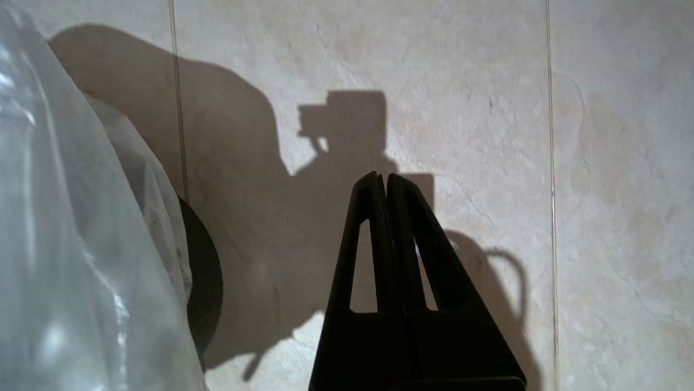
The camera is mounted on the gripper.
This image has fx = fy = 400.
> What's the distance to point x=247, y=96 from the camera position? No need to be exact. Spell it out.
three hundred twenty-seven millimetres
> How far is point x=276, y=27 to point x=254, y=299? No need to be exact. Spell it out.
two hundred twenty millimetres
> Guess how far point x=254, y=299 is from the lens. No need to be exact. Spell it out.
three hundred thirty-six millimetres
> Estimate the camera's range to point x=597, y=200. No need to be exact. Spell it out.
three hundred twenty-six millimetres
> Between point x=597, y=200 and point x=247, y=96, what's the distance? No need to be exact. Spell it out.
two hundred ninety-eight millimetres
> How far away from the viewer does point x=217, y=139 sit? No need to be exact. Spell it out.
three hundred twenty-nine millimetres
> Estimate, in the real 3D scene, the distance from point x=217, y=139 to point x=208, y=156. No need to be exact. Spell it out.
sixteen millimetres
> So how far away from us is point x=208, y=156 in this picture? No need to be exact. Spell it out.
three hundred thirty millimetres
